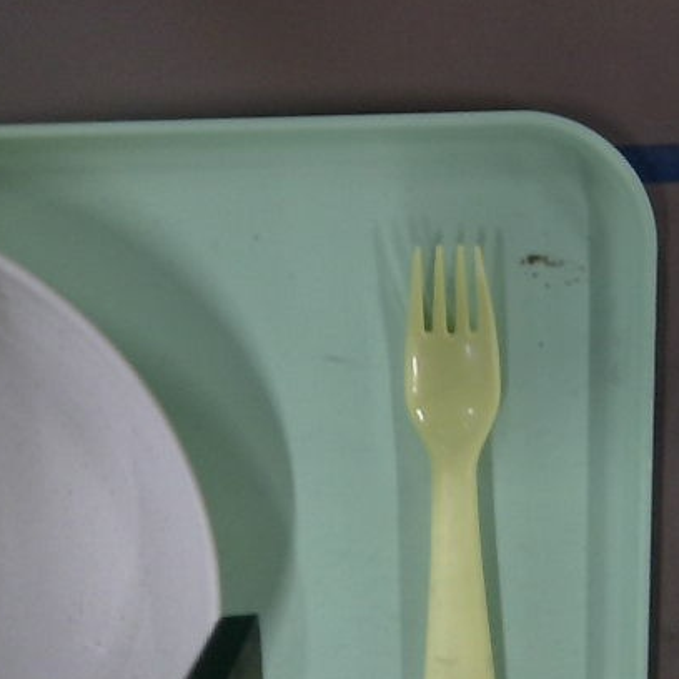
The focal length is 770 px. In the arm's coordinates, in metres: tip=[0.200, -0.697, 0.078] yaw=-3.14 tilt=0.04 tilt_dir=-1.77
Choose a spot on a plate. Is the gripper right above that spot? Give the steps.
Plate: at (59, 598)
Going straight down, the gripper lands at: (476, 544)
Offset right in the image ≈ -0.118 m
Offset up in the image ≈ -0.014 m
Image right, in the arm's axes = (cos(yaw), sin(yaw)) = (cos(-3.14), sin(-3.14)) = (-1.000, -0.002)
Image up, in the arm's axes = (-sin(yaw), cos(yaw)) = (0.002, -1.000)
Move = offset right × image right + offset up × image up = -0.118 × (-1.000, -0.002) + (-0.014) × (0.002, -1.000) = (0.118, 0.014) m
Target = tip + move = (0.200, -0.697) + (0.118, 0.014) = (0.318, -0.683) m
Length of the move = √(0.118² + 0.014²) = 0.119 m
Lined up (within 0.02 m)? 0.119 ≥ 0.02, so no
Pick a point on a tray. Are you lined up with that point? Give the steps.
Tray: at (237, 252)
Going straight down, the gripper lands at: (476, 544)
Offset right in the image ≈ -0.063 m
Offset up in the image ≈ 0.082 m
Image right, in the arm's axes = (cos(yaw), sin(yaw)) = (cos(-3.14), sin(-3.14)) = (-1.000, -0.002)
Image up, in the arm's axes = (-sin(yaw), cos(yaw)) = (0.002, -1.000)
Move = offset right × image right + offset up × image up = -0.063 × (-1.000, -0.002) + 0.082 × (0.002, -1.000) = (0.063, -0.082) m
Target = tip + move = (0.200, -0.697) + (0.063, -0.082) = (0.263, -0.779) m
Length of the move = √(0.063² + (-0.082)²) = 0.103 m
Lined up (within 0.02 m)? 0.103 ≥ 0.02, so no
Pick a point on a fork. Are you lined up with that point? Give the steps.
Fork: at (451, 365)
Going straight down, the gripper lands at: (476, 544)
Offset right in the image ≈ -0.006 m
Offset up in the image ≈ 0.050 m
Image right, in the arm's axes = (cos(yaw), sin(yaw)) = (cos(-3.14), sin(-3.14)) = (-1.000, -0.002)
Image up, in the arm's axes = (-sin(yaw), cos(yaw)) = (0.002, -1.000)
Move = offset right × image right + offset up × image up = -0.006 × (-1.000, -0.002) + 0.050 × (0.002, -1.000) = (0.006, -0.050) m
Target = tip + move = (0.200, -0.697) + (0.006, -0.050) = (0.206, -0.747) m
Length of the move = √(0.006² + (-0.050)²) = 0.050 m
Lined up (within 0.02 m)? 0.050 ≥ 0.02, so no
